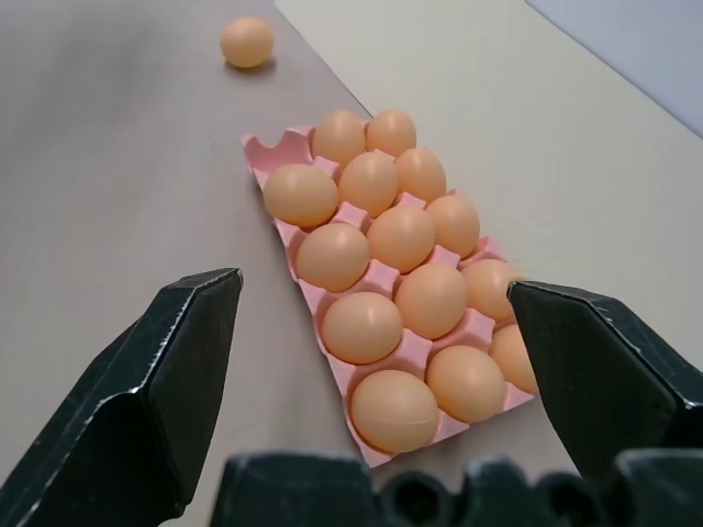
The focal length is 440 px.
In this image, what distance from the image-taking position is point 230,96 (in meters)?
0.37

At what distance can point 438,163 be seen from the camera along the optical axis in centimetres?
29.7

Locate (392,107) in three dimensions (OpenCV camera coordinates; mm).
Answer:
(44, -148, 411)

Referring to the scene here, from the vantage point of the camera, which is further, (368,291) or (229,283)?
(368,291)

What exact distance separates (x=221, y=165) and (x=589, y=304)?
0.961ft

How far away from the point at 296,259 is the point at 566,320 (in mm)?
178

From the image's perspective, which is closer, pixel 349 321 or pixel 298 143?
pixel 349 321

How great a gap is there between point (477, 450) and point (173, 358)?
0.22 m

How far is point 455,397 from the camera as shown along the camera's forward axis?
0.679 feet

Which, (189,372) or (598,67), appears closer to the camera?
(189,372)

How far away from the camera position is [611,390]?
6.7cm

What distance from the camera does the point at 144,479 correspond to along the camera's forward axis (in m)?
0.06

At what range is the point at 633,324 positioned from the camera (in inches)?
2.70

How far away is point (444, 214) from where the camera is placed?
26.9 centimetres

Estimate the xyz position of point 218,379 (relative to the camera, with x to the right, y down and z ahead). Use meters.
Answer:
(-0.025, 0.023, 0.083)

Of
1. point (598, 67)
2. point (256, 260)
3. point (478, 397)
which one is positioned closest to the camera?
point (478, 397)

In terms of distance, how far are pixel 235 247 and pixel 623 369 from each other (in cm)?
25.1

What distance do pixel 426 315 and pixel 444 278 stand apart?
22 mm

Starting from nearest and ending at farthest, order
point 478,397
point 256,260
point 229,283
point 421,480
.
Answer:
1. point 421,480
2. point 229,283
3. point 478,397
4. point 256,260

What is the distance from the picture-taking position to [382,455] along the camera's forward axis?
0.20m

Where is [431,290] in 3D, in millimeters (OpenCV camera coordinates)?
(45, 15, 229)

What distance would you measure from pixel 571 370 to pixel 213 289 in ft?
0.22

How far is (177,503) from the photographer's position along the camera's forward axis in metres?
0.07
